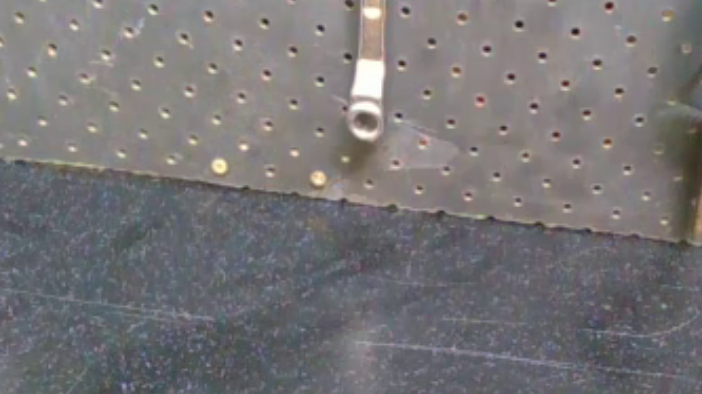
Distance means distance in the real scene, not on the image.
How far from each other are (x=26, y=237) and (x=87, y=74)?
3.28 inches

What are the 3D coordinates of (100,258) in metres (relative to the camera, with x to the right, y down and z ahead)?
(-0.111, 0.028, 0.330)

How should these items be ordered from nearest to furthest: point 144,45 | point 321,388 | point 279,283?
point 321,388 < point 279,283 < point 144,45

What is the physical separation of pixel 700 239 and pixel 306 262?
0.669 feet

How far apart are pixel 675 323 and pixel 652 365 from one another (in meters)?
0.032

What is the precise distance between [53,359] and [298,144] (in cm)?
14.6

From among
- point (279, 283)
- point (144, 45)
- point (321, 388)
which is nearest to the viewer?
point (321, 388)

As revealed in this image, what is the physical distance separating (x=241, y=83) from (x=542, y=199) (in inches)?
6.32

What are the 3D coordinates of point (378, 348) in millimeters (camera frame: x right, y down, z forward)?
(12, 63, 282)

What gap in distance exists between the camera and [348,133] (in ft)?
1.146

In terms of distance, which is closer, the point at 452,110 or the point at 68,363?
the point at 68,363

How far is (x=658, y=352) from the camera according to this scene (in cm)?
27.7

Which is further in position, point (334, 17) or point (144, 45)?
point (144, 45)

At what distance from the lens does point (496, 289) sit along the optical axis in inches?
12.28

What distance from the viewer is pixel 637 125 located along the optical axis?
0.313m

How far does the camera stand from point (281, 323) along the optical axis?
29.5 centimetres

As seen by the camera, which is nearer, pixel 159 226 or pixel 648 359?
pixel 648 359

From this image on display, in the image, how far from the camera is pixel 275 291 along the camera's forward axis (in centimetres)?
31.1

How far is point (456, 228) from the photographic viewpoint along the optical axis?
0.350 metres

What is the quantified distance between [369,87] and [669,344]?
17.5 centimetres

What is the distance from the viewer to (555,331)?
0.947 ft

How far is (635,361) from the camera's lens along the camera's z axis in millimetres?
273

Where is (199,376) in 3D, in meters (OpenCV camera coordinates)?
(-0.057, 0.069, 0.271)
